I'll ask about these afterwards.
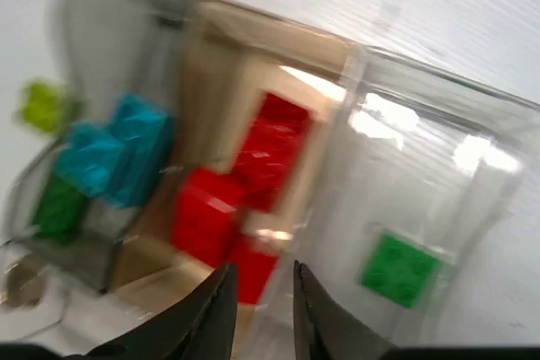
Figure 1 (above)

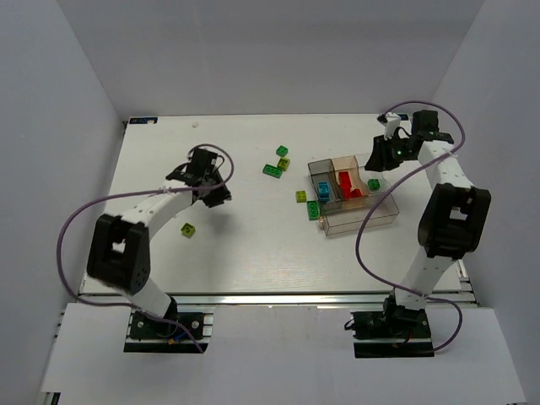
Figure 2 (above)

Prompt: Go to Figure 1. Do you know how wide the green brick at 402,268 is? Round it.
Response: about 3 centimetres

